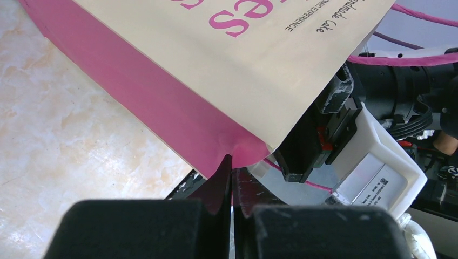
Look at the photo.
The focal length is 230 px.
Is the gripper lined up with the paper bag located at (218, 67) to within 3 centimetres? no
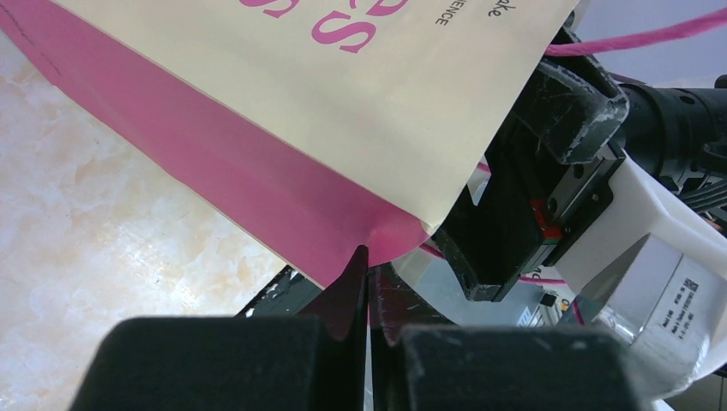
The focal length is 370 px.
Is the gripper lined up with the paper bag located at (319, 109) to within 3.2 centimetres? no
